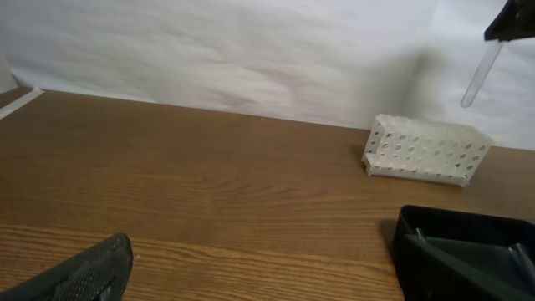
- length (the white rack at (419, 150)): 19.1 centimeters
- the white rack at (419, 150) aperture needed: 10.1 centimeters
